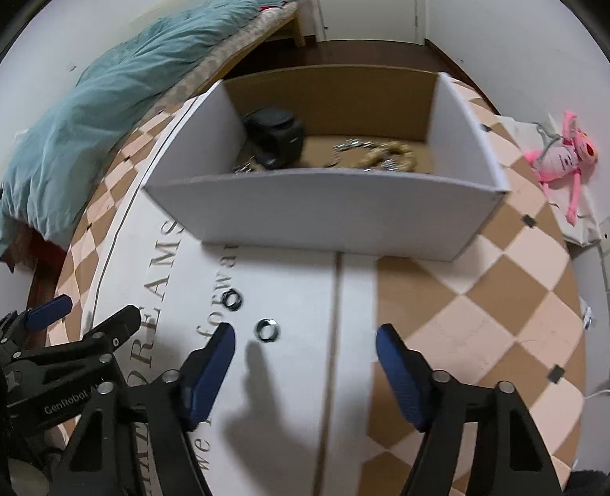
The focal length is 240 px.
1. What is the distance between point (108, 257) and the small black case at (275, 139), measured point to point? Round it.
8 inches
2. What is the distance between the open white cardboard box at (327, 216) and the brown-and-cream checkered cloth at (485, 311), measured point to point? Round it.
4 inches
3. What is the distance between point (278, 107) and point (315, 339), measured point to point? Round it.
7 inches
